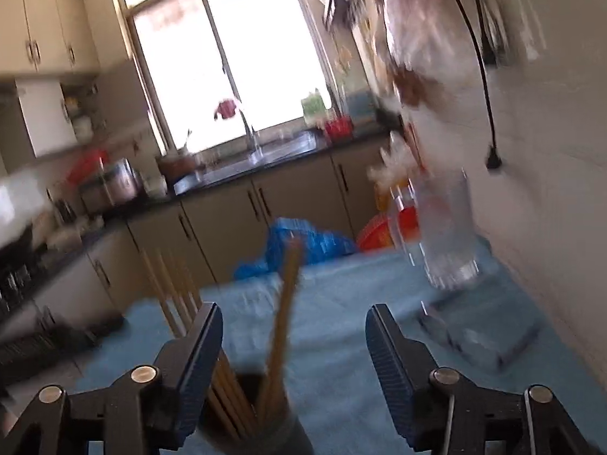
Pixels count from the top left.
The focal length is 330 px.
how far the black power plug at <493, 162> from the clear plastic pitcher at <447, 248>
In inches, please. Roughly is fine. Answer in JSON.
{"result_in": 11}
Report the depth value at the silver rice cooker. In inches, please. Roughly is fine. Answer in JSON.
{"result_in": 61}
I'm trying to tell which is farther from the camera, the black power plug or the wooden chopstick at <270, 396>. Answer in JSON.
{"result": "black power plug"}
